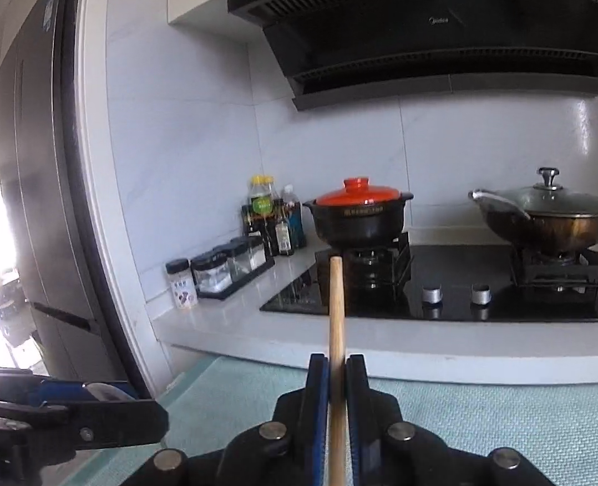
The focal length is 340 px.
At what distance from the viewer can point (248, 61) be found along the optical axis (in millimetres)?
1069

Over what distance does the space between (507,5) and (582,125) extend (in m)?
0.405

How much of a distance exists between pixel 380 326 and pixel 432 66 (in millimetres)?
670

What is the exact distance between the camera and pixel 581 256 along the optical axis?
509 millimetres

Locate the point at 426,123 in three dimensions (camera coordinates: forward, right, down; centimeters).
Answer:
(88.7, 35.6, -34.8)

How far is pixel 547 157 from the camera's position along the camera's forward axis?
746 mm

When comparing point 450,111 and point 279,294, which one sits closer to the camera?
point 279,294

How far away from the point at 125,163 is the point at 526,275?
867 millimetres

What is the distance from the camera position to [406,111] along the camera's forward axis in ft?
2.966

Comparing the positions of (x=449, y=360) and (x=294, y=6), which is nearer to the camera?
(x=449, y=360)

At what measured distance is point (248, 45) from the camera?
105.5cm

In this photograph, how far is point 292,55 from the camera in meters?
0.833

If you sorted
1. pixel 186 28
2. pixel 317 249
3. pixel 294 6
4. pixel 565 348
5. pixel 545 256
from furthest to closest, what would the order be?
1. pixel 317 249
2. pixel 186 28
3. pixel 294 6
4. pixel 545 256
5. pixel 565 348

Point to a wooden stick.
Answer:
(335,388)

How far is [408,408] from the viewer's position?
0.411m

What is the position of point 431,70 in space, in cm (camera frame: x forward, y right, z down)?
(75.7, 32.8, -45.7)

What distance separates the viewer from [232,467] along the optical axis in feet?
0.208

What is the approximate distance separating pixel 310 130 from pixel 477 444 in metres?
0.967
